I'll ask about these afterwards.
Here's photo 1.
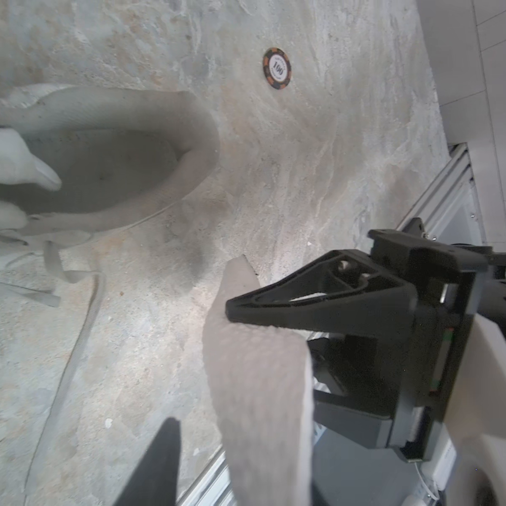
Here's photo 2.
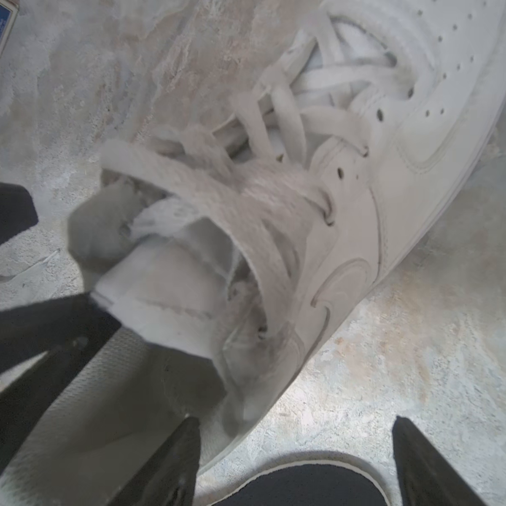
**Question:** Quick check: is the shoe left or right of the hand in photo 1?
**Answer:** left

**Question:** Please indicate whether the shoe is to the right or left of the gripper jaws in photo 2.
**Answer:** right

